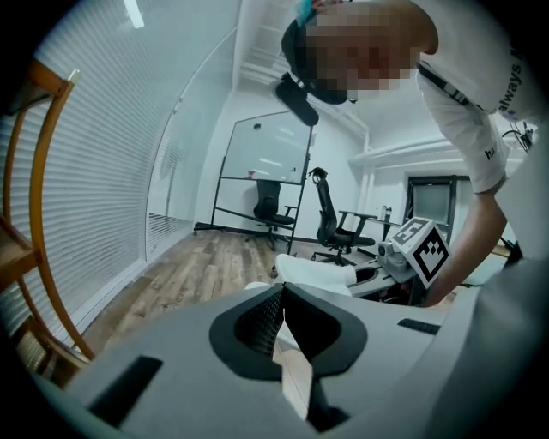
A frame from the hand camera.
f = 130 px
Operator: Estimate the distance from the camera to the spot at pixel (x=323, y=216).
A. 0.4 m
B. 1.3 m
C. 0.7 m
D. 2.4 m
Robot: B. 1.3 m
Operator: Estimate the distance from the camera to the whiteboard @ (x=263, y=149).
A. 3.7 m
B. 1.3 m
C. 2.2 m
D. 6.1 m
Robot: B. 1.3 m
Operator: Estimate the distance from the camera to the spot at pixel (x=256, y=237).
A. 4.5 m
B. 20.6 m
C. 2.1 m
D. 9.6 m
Robot: C. 2.1 m
Operator: Estimate the distance from the camera to the floor @ (x=184, y=275).
A. 0.5 m
B. 0.7 m
C. 1.0 m
Robot: B. 0.7 m
Operator: Estimate the distance from the camera to the spot at pixel (x=223, y=110).
A. 1.6 m
B. 1.1 m
C. 0.7 m
D. 2.5 m
Robot: A. 1.6 m
Operator: Estimate the distance from the camera to the spot at pixel (x=346, y=244).
A. 1.7 m
B. 2.5 m
C. 1.2 m
D. 0.8 m
Robot: C. 1.2 m
Operator: which one closer to camera, the spot at pixel (x=246, y=258) or the spot at pixel (x=371, y=210)?
A. the spot at pixel (x=371, y=210)
B. the spot at pixel (x=246, y=258)
Robot: B. the spot at pixel (x=246, y=258)
Operator: Range to the spot at pixel (x=335, y=225)?
A. 2.3 m
B. 1.2 m
Robot: B. 1.2 m
